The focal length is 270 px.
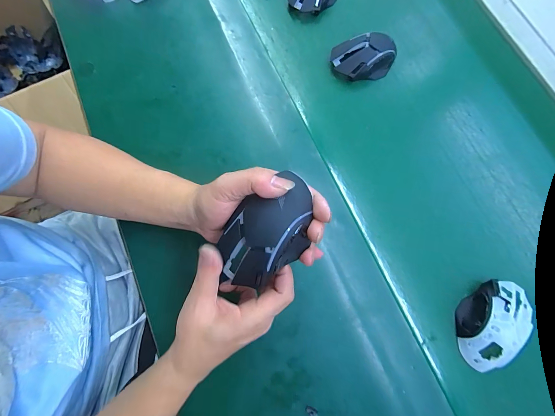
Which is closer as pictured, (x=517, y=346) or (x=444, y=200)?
(x=517, y=346)

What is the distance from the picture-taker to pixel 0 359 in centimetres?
23.8

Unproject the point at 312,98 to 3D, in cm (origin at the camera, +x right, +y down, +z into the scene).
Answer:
(5.6, -17.7, 43.1)

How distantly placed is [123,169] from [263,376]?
0.30 m

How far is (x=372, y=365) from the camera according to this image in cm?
32.9

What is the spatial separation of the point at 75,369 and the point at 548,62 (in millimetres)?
826

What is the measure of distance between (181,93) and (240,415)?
1.461 ft

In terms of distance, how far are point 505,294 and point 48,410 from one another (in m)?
0.54

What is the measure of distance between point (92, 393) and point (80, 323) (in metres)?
0.10

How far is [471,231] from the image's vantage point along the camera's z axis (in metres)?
0.39

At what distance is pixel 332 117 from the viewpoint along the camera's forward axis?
0.44 metres

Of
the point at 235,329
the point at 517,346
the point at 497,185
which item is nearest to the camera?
the point at 235,329

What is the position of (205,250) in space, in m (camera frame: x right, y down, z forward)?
(-0.065, 0.038, 0.240)

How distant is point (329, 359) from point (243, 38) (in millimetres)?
493

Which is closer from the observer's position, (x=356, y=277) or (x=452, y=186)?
(x=356, y=277)

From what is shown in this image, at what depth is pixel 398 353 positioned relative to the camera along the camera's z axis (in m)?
0.33

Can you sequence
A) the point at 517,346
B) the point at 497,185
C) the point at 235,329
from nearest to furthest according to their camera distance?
1. the point at 235,329
2. the point at 517,346
3. the point at 497,185

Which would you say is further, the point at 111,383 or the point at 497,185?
the point at 497,185

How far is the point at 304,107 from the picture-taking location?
0.43 metres

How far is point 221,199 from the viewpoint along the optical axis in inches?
9.35

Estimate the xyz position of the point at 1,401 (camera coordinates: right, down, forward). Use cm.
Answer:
(-23.0, 16.1, 22.3)

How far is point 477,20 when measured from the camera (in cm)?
46.6

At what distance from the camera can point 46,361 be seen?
0.28 meters
